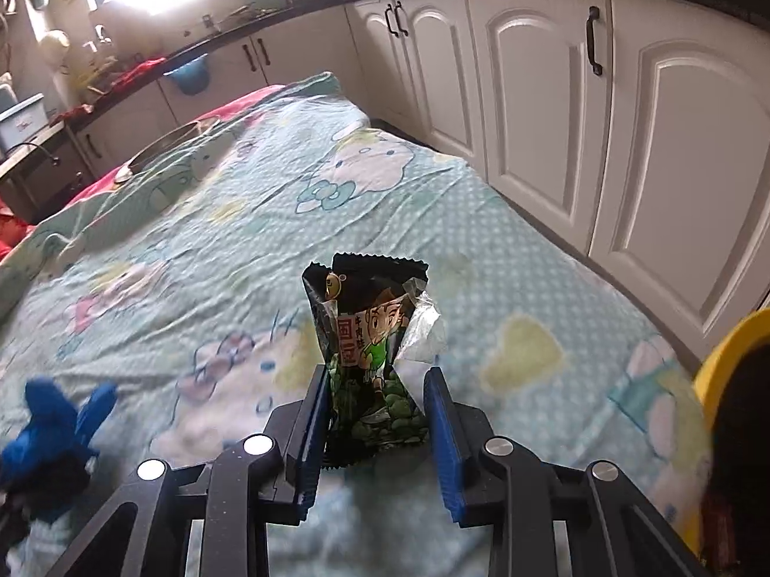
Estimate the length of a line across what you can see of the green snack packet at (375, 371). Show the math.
True size ≈ 6.7 cm
Edge pixels: (362, 255), (384, 448)
Apparent size = sqrt((384 - 362)^2 + (448 - 255)^2) = 194 px
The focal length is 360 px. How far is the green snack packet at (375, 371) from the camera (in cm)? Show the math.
Depth = focal length * true size / apparent size = 360 * 6.7 / 194 = 12.4 cm
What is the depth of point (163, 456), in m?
0.130
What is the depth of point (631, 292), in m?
0.629
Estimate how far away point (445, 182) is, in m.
0.214
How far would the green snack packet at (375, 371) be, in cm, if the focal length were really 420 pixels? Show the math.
Depth = focal length * true size / apparent size = 420 * 6.7 / 194 = 14.5 cm
